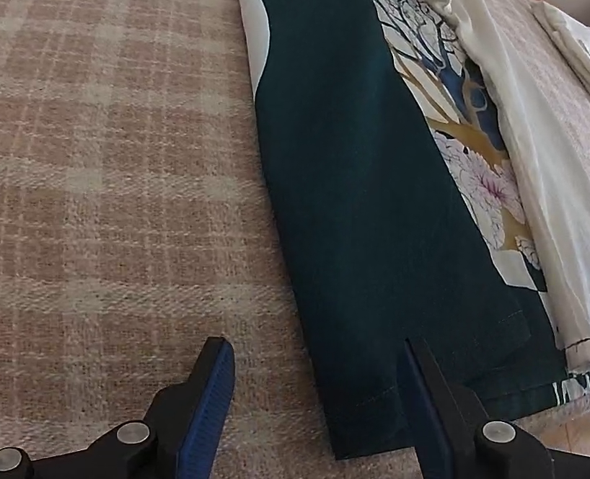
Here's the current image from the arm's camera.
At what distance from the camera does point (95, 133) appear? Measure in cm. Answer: 14.3
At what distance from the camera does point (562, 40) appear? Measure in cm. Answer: 45.4
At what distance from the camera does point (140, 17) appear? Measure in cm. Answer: 17.9
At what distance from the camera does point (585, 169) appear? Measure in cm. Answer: 30.5
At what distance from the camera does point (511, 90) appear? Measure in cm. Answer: 26.1
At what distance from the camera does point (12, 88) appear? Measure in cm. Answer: 13.7
